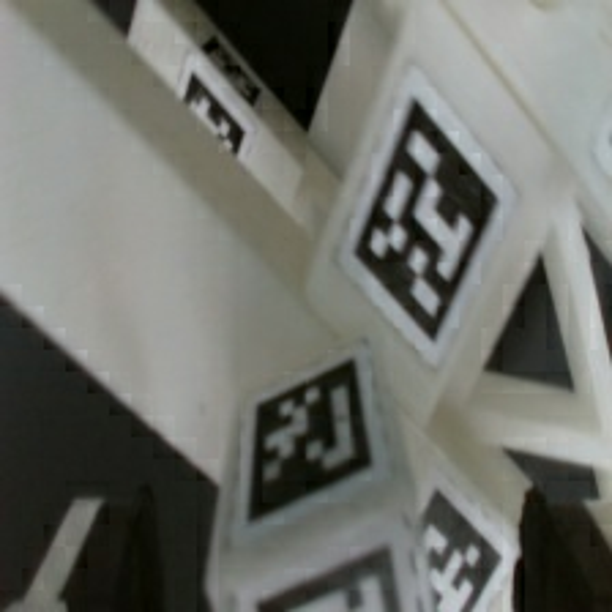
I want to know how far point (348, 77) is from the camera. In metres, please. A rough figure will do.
0.17
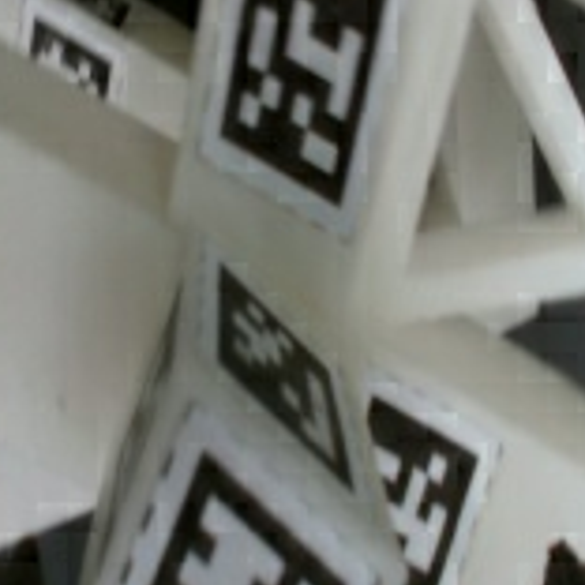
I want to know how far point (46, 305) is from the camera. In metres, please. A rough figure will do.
0.10
